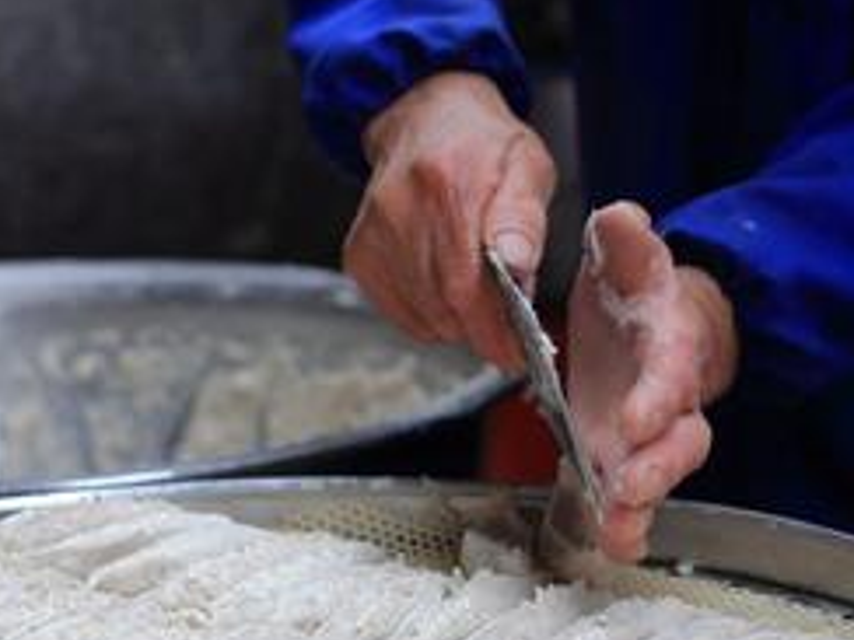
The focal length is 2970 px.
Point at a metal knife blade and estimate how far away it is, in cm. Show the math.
Position in the image: (544, 379)
Edge pixels: (488, 246), (600, 515)
Apparent span = sqrt((600 - 488)^2 + (515 - 246)^2) = 291 px
Actual span ≈ 11.6 cm
Distance = focal length * actual span / apparent span = 2970 * 11.6 / 291 = 118.4 cm
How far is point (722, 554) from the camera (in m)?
1.249
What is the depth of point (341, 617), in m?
1.205
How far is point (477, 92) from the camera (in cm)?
133.3
